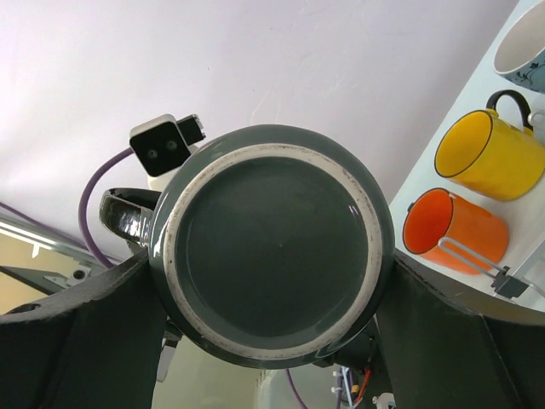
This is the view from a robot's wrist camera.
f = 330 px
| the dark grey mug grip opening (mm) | 79 |
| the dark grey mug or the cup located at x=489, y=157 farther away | cup |
